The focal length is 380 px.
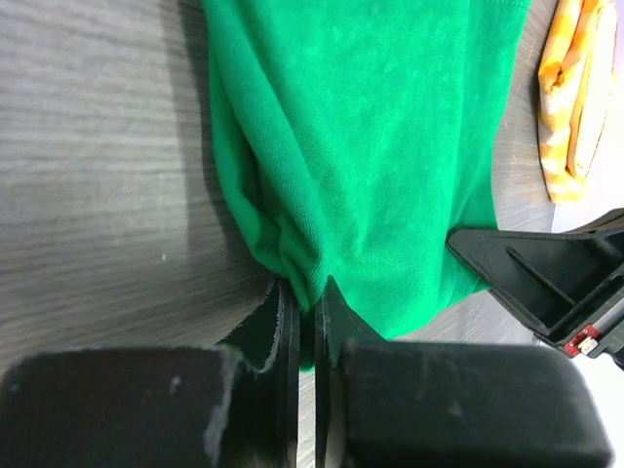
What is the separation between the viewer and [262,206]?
0.128 m

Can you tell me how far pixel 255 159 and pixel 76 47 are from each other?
0.055m

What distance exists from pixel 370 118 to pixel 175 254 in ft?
0.323

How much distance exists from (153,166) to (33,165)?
28mm

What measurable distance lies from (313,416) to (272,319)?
114mm

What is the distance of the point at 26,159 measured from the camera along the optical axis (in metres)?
0.086

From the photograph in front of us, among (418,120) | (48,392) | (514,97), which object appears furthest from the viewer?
(514,97)

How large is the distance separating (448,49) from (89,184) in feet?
0.562

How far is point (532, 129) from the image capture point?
38.8cm

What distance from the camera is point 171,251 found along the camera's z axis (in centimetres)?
11.6

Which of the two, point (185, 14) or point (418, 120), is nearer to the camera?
point (185, 14)

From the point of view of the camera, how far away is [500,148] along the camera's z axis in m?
0.324

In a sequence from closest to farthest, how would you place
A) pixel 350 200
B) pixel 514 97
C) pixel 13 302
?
pixel 13 302
pixel 350 200
pixel 514 97

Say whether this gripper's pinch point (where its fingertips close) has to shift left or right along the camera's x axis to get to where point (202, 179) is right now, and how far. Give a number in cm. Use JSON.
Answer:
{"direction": "left", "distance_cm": 3.1}

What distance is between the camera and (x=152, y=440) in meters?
0.029

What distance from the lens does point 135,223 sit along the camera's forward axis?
0.106 metres

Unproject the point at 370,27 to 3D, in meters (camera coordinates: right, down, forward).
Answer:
(0.023, -0.083, 0.151)

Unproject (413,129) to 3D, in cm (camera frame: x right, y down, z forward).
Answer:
(4.8, -5.1, 18.3)

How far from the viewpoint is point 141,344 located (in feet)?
0.374

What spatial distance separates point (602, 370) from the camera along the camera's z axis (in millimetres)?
573

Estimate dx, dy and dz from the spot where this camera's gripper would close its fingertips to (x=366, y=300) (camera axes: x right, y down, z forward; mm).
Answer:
(28, 11, 25)

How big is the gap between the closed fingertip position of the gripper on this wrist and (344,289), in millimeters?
23

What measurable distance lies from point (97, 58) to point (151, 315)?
2.80 inches

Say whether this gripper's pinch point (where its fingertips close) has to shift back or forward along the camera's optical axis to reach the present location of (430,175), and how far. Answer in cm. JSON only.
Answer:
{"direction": "forward", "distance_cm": 4.8}

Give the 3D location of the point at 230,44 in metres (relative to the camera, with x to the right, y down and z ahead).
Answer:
(-0.024, -0.055, 0.109)

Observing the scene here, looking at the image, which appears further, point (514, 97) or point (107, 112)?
point (514, 97)

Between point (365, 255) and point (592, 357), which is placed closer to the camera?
point (365, 255)
